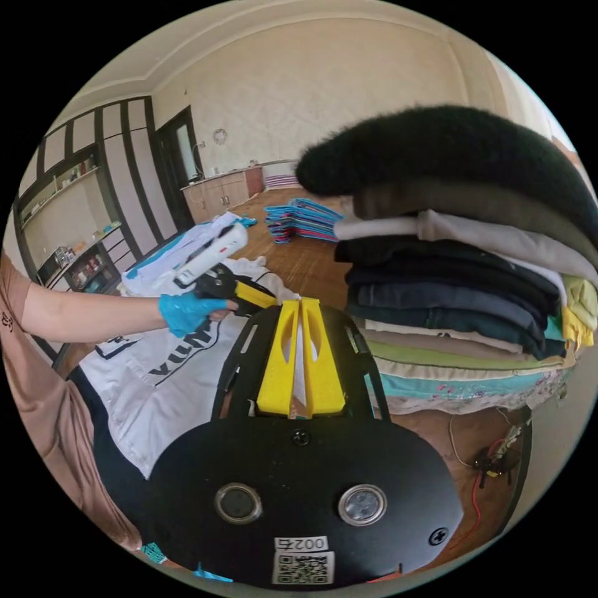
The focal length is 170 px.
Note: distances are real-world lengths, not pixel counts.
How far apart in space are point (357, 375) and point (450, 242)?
0.156 m

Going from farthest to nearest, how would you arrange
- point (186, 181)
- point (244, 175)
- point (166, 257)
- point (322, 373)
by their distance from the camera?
1. point (186, 181)
2. point (244, 175)
3. point (166, 257)
4. point (322, 373)

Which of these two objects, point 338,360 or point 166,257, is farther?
point 166,257

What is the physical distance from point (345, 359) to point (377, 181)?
138 millimetres

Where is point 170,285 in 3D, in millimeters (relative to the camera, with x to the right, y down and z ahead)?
(-477, -59, 532)

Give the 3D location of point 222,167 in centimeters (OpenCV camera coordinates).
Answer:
(-113.4, -191.6, 191.9)

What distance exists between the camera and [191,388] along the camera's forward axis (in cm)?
26.4

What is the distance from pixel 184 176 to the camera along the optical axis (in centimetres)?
208.9

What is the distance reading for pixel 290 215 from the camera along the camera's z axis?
62.9 centimetres

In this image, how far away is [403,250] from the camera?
0.155 metres

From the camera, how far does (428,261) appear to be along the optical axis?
0.479ft

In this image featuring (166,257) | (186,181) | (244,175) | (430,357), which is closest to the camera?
(430,357)

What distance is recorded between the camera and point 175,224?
2627mm

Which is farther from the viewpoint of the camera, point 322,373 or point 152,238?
point 152,238

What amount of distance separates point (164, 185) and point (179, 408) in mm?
3514

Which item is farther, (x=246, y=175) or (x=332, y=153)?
(x=246, y=175)

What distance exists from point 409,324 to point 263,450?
215mm

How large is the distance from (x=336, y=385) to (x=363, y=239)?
166 mm

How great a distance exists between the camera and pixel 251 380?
66 mm

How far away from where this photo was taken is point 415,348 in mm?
273

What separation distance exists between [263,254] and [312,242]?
20.5 cm

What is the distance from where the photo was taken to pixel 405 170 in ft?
0.322

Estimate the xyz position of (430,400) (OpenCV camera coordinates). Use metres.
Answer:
(0.314, 0.238, 0.313)
